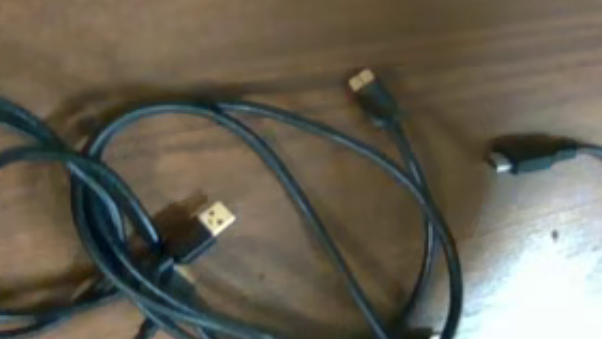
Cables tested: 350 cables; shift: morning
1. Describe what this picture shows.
Several dark cables with metal-tipped connectors lie on a brown, wood-like surface, with a bright patch of glare at the lower right.
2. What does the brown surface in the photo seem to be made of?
Wood
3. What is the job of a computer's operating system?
It manages the computer's hardware and lets other programs run.
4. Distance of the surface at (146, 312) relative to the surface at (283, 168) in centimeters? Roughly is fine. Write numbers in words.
nine centimetres
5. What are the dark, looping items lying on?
The dark cables are lying on a brown surface.
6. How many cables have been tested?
350 cables
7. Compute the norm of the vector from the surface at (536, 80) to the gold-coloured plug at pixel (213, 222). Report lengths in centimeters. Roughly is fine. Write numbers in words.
nineteen centimetres
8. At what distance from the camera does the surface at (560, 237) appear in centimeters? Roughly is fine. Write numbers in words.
thirty-nine centimetres
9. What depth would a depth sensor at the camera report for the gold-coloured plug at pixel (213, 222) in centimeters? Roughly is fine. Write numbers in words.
thirty-two centimetres
